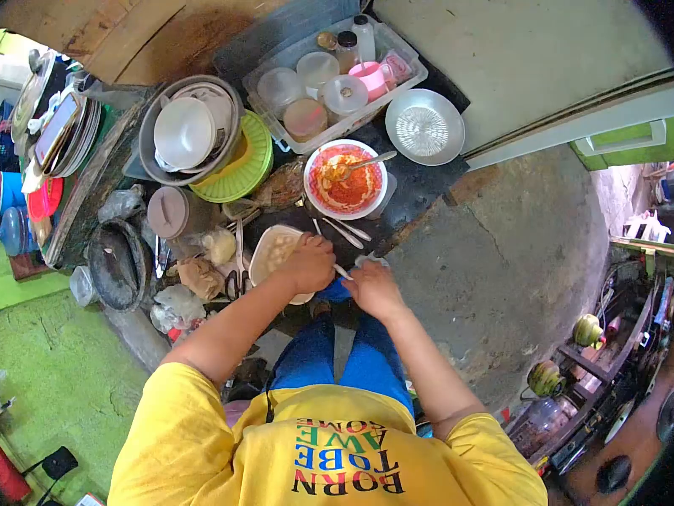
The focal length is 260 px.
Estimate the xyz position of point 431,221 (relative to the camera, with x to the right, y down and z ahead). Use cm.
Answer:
(45.6, -14.6, 118.8)

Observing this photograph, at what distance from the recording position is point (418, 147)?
1.767ft

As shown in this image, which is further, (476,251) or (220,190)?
(476,251)

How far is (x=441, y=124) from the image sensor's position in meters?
0.526

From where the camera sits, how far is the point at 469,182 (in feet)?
3.692

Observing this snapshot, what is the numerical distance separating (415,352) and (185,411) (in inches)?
14.33

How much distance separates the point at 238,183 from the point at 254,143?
0.092 metres

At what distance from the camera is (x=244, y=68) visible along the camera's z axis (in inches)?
16.26

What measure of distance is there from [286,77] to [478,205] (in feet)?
3.575

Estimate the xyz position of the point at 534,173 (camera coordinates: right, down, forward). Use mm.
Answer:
(1146, -442, 1123)

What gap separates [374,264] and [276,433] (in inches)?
14.42

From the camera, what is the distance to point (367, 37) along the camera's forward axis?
1.437ft

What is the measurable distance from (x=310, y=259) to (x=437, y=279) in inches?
36.78

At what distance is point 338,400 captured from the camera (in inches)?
16.94

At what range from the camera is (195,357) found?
0.299 meters

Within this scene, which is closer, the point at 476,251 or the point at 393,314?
the point at 393,314

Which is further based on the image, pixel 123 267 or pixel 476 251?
pixel 476 251

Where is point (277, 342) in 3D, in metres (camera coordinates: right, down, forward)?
(-0.281, 0.432, 1.182)

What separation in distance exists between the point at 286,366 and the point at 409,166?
590mm

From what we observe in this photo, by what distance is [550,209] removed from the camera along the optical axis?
1.121 meters

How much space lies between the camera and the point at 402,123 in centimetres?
53.0
